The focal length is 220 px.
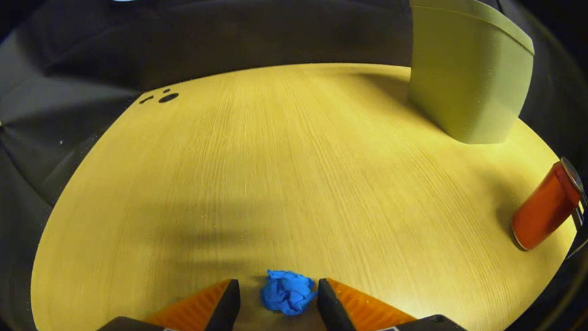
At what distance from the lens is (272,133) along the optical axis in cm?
30.0

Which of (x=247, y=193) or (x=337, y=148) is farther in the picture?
(x=337, y=148)

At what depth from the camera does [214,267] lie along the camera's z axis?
15.5 centimetres

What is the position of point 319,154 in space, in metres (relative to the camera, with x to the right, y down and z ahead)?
(0.031, -0.016, 0.264)

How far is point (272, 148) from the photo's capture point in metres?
0.274

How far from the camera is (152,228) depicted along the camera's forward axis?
0.183 meters

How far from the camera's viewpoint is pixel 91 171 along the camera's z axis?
0.840ft

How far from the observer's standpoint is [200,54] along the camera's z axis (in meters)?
0.456

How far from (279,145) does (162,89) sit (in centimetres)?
47.8

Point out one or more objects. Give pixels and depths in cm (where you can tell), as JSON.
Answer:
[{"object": "blue crumpled paper", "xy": [287, 292], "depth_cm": 12.7}, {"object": "black cloth wall", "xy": [61, 98]}, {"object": "wooden table", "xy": [258, 165], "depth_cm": 25.0}, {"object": "orange pop can", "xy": [546, 206]}, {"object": "green bin", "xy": [466, 71]}]

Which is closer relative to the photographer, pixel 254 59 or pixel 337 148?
pixel 337 148

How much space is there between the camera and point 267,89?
0.427 meters

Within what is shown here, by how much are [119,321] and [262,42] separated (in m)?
0.598

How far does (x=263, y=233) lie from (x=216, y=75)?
1.730 ft

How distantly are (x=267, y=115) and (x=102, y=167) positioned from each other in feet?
0.988

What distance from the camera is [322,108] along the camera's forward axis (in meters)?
0.354

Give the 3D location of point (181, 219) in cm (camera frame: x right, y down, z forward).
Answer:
(-11.3, 6.0, 19.3)

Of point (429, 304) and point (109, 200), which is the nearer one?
point (429, 304)
